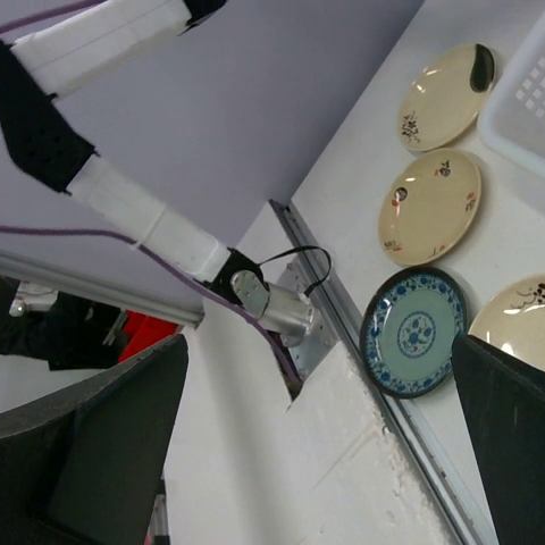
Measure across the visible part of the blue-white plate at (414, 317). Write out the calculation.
Physical size ≈ 14.8 cm
Edge pixels: (389, 394), (434, 268)
Size in pixels = sqrt((434 - 389)^2 + (394 - 268)^2) = 134 px
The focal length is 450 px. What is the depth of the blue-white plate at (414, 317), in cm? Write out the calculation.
Distance = focal length * physical size / size in pixels = 450 * 14.8 / 134 = 49.7 cm
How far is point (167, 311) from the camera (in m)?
0.930
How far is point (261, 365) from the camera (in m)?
0.718
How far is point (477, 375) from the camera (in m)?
0.124
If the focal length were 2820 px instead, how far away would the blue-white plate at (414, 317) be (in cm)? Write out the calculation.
Distance = focal length * physical size / size in pixels = 2820 * 14.8 / 134 = 311.5 cm
